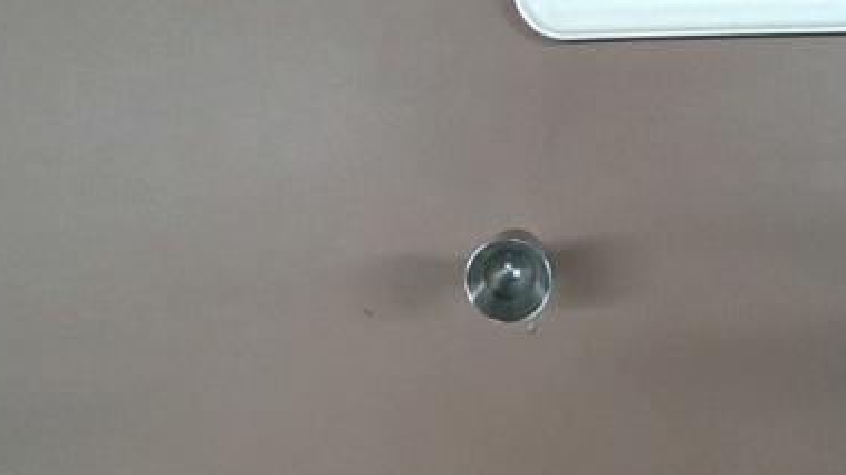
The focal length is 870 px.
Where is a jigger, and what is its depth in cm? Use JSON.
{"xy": [507, 275], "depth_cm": 55.6}
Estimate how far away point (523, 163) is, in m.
0.583
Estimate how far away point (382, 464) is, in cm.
60.9
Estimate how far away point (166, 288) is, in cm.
59.6
